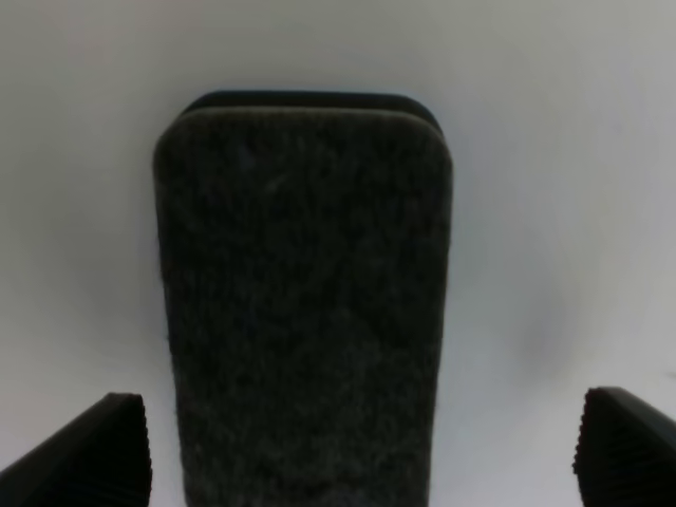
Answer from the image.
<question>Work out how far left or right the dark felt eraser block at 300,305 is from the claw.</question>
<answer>1.1cm to the left</answer>
